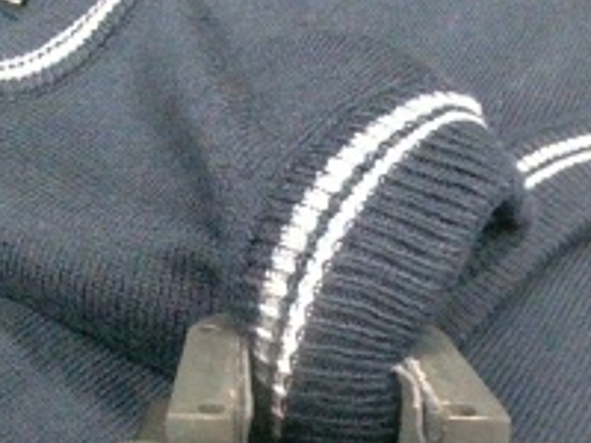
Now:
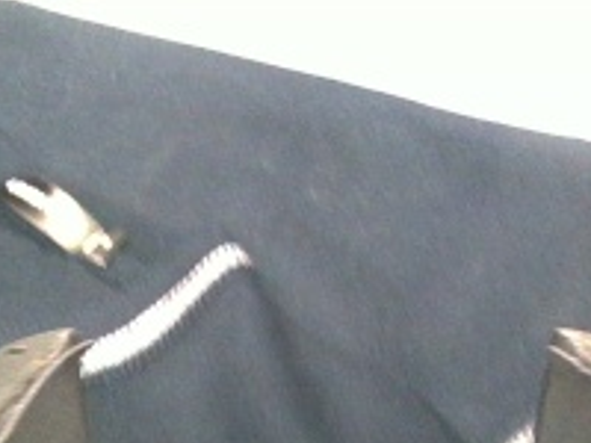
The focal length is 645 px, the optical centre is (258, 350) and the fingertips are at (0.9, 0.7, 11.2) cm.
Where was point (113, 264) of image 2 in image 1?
[28, 0]
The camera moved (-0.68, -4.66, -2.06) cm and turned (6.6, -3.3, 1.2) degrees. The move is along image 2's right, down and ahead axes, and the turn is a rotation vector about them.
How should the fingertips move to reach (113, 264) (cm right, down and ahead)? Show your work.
In image 1: (28, 0)
Lens distortion: small
Corrected for the turn = (28, 0) rotated by (-6.6, 3.3, -1.2) degrees = (74, 100)
Disparity in y = 100 − 264 = -164 px
Pixels from centre = 100 − 350 = -250 px
Depth = (focal length × move down − pixels from centre × move ahead) ÷ disparity = (645 × (-4.66) − (-250) × (-2.06)) ÷ (-164) = (-3005.7 − 515) ÷ (-164) = -3520.7 ÷ (-164) = 21.5 cm
Right of the camera = (x − centre x) × depth ÷ focal length = (113 − 258) × 21.5 ÷ 645 = -4.8 cm
Down from the camera = (y − centre y) × depth ÷ focal length = (264 − 350) × 21.5 ÷ 645 = -2.9 cm
Offset = (right, down, depth) − fingertips = (-4.8, -2.9, 21.5) − (0.9, 0.7, 11.2) = (-5.7, -3.6, 10.3) cm
Between the fingers? no
